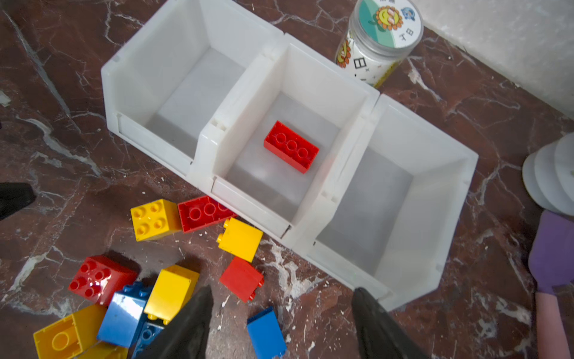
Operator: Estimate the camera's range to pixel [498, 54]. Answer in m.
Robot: 0.360 meters
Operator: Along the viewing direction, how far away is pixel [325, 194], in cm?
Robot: 18.7 centimeters
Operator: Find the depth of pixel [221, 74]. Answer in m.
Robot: 0.287 meters
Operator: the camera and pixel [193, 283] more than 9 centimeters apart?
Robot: yes
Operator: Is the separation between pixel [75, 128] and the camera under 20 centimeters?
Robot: no
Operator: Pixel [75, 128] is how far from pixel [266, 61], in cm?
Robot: 25.3 centimeters
